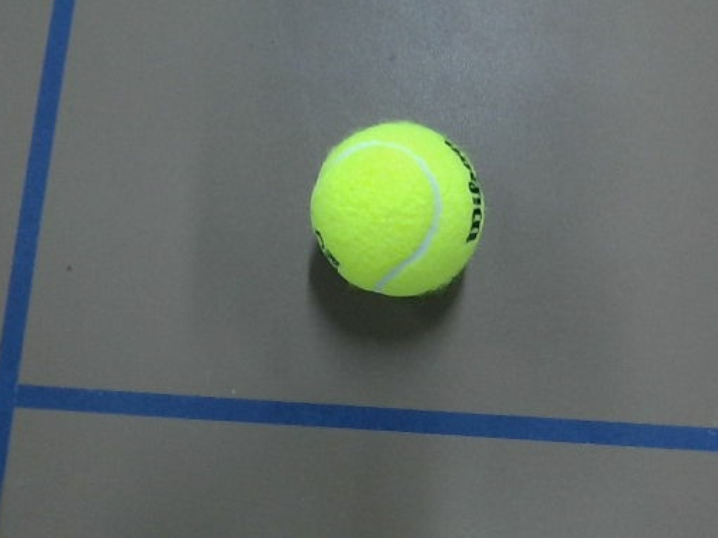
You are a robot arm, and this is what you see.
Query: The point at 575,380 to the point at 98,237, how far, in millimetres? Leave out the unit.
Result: 222
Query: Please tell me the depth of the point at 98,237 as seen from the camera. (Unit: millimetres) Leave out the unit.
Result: 300
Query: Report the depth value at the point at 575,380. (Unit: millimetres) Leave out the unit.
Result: 282
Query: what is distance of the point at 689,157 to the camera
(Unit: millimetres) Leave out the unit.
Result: 292
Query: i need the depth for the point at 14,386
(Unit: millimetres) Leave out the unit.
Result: 294
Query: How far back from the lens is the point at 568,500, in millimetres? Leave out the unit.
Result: 276
